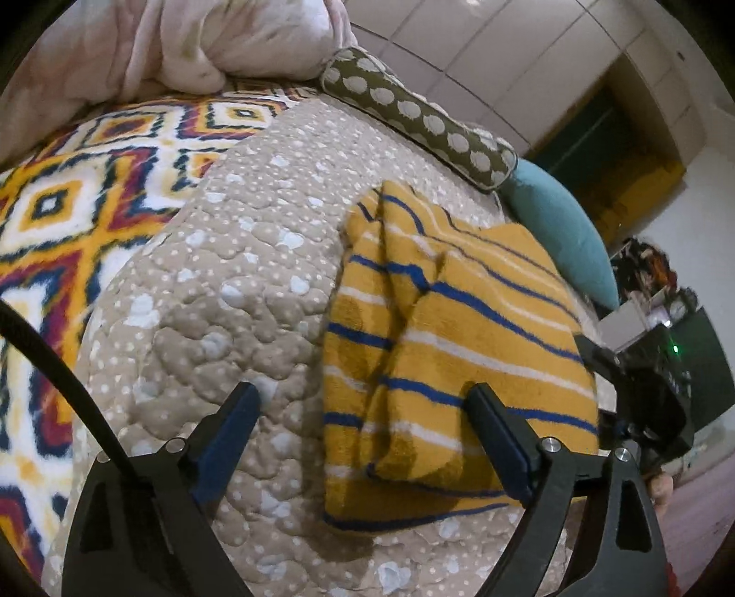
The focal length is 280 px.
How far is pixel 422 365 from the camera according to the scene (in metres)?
0.108

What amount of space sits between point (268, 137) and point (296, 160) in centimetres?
4.5

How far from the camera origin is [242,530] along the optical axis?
0.238 ft

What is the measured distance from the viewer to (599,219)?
81.95 inches

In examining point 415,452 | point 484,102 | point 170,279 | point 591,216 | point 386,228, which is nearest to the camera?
point 415,452

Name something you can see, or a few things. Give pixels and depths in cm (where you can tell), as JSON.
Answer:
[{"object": "teal pillow", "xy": [565, 234], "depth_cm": 46.0}, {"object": "olive dotted bolster", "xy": [423, 115], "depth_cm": 40.4}, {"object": "beige dotted quilt", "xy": [239, 285], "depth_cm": 13.2}, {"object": "pink duvet", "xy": [183, 41]}]

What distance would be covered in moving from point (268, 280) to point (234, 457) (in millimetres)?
93

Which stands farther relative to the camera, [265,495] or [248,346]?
[248,346]

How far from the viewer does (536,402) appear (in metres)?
0.114

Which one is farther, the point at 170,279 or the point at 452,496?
the point at 170,279

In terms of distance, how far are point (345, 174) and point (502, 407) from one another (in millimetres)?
244

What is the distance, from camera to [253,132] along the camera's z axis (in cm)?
22.5

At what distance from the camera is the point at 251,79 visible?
1.071 ft

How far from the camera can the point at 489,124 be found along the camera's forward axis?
5.339ft

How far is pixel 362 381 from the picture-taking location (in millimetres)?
115

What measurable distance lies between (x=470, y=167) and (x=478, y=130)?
8.2 centimetres

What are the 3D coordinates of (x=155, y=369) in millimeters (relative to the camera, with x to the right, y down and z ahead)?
(-86, 26, 90)

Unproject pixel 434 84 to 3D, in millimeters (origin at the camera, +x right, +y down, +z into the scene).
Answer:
(483, -1560, 1480)
